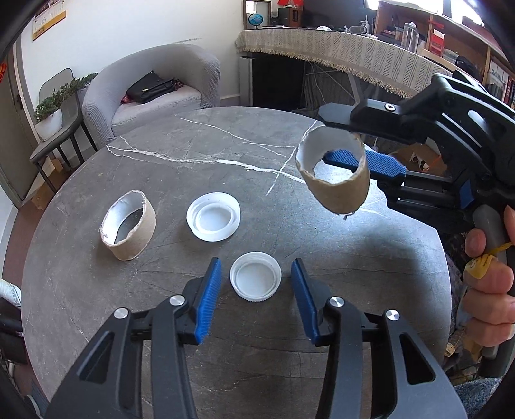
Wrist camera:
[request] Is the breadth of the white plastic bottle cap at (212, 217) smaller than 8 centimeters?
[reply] Yes
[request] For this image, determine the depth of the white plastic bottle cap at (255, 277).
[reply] The camera is 12.4 centimeters from the white plastic bottle cap at (255, 277).
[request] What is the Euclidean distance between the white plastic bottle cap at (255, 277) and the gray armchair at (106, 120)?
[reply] Close to 99.3 centimeters.
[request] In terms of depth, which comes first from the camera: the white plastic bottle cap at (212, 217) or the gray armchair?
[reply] The white plastic bottle cap, it seems.
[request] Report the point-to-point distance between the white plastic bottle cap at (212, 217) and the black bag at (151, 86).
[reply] Looks like 113.6 centimeters.
